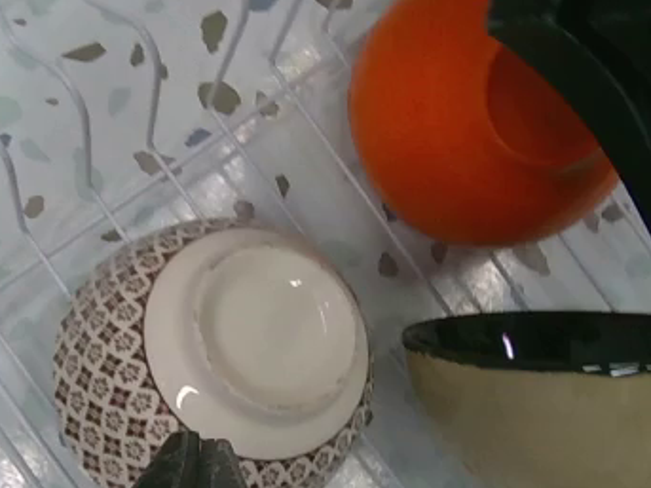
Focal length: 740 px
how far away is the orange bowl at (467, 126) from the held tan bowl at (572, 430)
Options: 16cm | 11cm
11cm

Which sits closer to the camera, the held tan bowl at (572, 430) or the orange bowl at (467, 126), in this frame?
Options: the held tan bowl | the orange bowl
the held tan bowl

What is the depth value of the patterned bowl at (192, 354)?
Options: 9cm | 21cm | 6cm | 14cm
21cm

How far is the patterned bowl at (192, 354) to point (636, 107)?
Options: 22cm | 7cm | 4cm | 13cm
13cm

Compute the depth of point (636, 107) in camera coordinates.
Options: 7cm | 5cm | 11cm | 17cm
17cm

